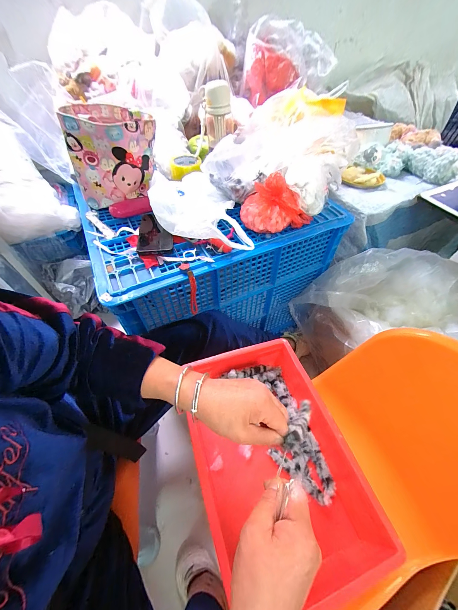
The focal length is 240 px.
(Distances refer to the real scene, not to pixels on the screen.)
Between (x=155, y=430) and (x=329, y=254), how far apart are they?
780mm

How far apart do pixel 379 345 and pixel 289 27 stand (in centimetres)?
118.0

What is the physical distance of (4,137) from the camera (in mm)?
744

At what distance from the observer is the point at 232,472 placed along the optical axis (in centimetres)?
43.1

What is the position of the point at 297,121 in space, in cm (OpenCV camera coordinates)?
(17.0, -45.4, 58.2)

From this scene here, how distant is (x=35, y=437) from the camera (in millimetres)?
243

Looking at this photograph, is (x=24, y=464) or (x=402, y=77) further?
(x=402, y=77)

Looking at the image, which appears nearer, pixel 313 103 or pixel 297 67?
pixel 313 103

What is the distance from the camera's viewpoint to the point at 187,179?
0.668 meters

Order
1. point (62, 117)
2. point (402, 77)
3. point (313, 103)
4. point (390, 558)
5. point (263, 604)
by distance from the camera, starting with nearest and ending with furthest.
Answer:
point (263, 604) < point (390, 558) < point (62, 117) < point (313, 103) < point (402, 77)

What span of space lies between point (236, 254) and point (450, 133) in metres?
1.555

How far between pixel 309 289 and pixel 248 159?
0.396 m

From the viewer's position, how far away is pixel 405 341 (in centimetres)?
36.2

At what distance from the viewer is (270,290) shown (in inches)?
27.65

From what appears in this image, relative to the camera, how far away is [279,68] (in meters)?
0.870

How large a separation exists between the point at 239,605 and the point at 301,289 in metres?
0.696

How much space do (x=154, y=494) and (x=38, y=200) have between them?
0.979 metres

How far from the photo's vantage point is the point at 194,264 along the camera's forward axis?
51.4cm

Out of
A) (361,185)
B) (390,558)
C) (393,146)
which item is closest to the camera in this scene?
(390,558)

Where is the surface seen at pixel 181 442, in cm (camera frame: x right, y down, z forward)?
(-15.4, 44.5, 75.9)

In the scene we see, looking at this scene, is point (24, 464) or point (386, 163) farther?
point (386, 163)

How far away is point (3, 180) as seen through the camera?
2.330 feet

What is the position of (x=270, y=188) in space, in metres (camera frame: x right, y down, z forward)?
(0.094, -0.265, 0.535)
